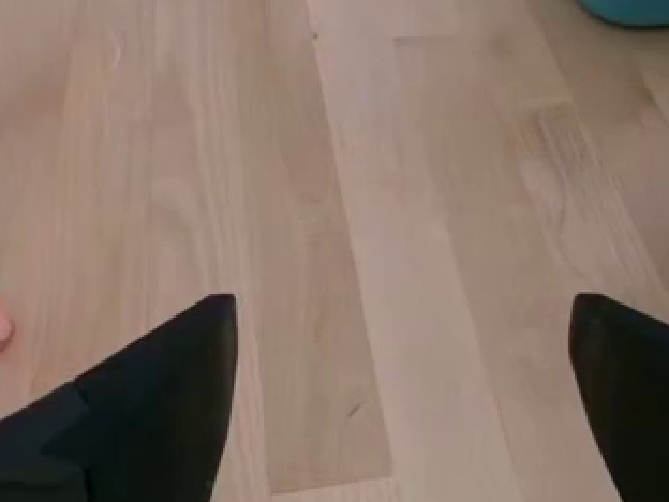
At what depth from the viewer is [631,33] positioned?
0.42 m

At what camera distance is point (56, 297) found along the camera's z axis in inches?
12.11

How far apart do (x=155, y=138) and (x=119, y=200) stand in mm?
42

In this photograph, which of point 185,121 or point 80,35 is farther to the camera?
point 80,35

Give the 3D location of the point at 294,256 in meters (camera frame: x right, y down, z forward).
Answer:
(-0.018, 0.002, 0.324)

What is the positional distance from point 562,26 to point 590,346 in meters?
0.37

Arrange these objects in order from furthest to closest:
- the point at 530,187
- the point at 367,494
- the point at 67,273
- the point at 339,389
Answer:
1. the point at 530,187
2. the point at 67,273
3. the point at 339,389
4. the point at 367,494

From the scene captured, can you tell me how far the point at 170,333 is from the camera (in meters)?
0.09

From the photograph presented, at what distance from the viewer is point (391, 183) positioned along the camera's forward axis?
349 mm

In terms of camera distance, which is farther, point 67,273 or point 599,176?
point 599,176

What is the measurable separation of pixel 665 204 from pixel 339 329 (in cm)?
18.0

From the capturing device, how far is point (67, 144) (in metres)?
0.35

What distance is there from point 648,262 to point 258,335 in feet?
0.61

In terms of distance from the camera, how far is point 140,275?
0.32 metres

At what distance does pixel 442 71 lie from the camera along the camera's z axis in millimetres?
395

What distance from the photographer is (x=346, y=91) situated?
38.3 centimetres

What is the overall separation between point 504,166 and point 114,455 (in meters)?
0.32

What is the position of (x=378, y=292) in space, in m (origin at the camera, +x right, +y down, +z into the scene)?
(0.020, 0.018, 0.315)

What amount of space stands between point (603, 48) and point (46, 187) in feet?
1.07

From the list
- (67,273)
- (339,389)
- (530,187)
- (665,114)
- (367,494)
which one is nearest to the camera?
(367,494)

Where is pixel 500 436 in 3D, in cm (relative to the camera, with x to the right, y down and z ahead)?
(6.6, 7.3, 28.2)

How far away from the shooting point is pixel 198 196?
34.0cm
